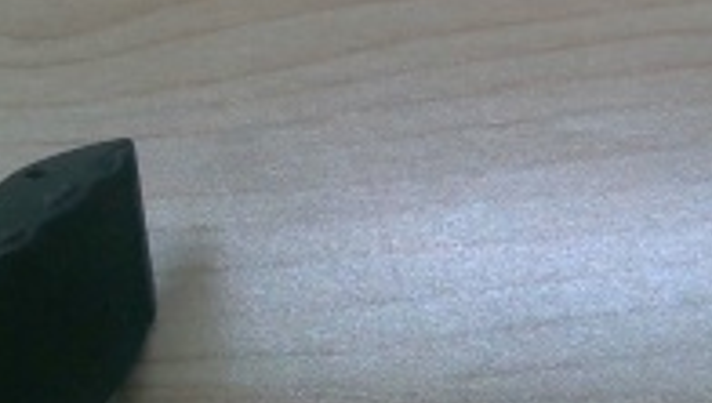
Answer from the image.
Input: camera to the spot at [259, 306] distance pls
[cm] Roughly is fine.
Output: Roughly 10 centimeters.
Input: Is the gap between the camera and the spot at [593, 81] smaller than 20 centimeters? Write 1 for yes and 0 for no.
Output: 1
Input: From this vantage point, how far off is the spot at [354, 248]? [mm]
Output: Looks like 104 millimeters.
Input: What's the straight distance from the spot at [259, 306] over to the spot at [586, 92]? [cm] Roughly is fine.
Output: 5 centimeters
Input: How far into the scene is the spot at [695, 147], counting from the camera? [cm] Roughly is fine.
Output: Its depth is about 10 centimeters.
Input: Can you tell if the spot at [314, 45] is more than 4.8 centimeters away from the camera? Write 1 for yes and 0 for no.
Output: 1
